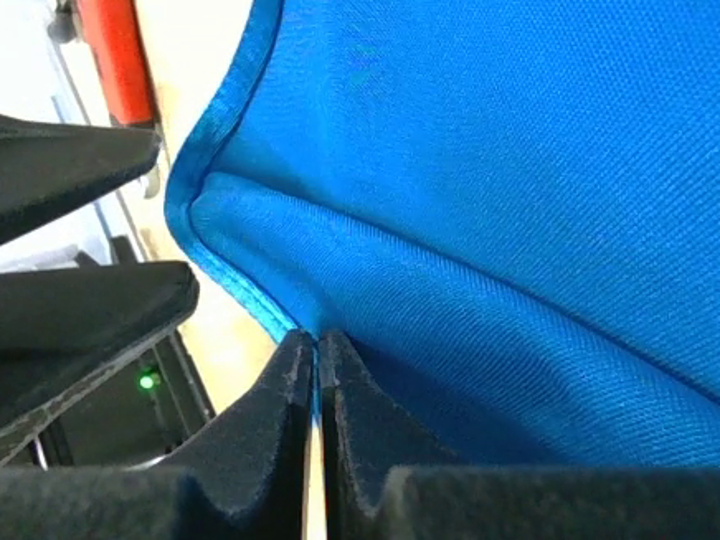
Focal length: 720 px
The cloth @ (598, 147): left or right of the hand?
right

